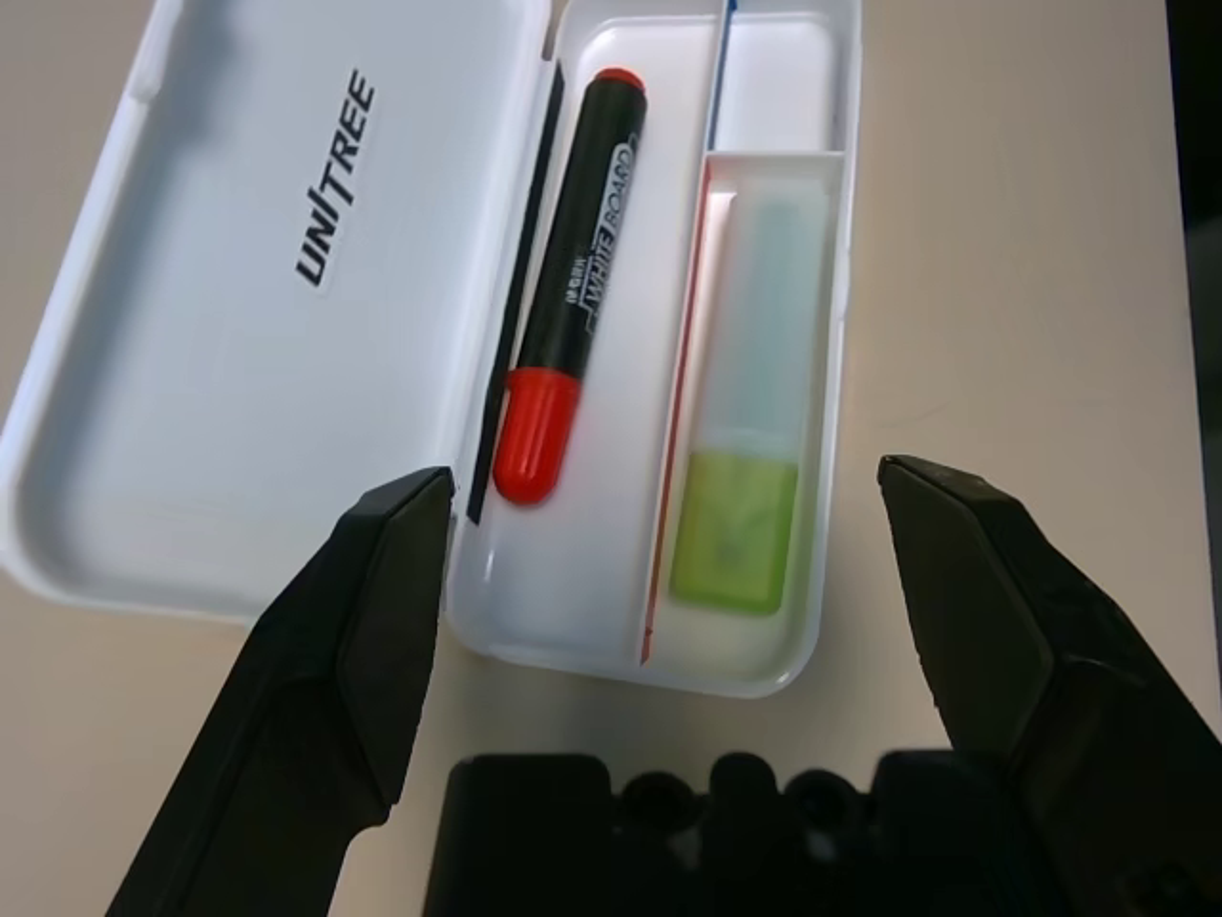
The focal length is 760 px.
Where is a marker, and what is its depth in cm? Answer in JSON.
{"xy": [545, 381], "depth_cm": 18.3}
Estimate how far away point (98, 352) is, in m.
0.124
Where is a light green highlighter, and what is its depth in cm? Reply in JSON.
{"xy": [753, 409], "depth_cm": 18.5}
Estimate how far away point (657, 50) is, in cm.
22.3
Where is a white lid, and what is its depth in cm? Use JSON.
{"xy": [210, 405], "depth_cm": 14.0}
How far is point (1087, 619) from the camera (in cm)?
7.8
